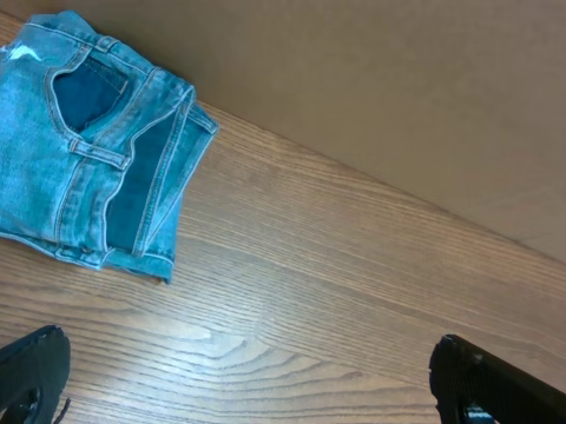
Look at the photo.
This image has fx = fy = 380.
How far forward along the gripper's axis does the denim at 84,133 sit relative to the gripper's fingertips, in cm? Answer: 25.3
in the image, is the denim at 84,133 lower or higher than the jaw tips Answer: higher
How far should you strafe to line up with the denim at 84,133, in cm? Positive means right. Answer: -14.4
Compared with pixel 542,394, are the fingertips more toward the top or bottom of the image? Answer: top
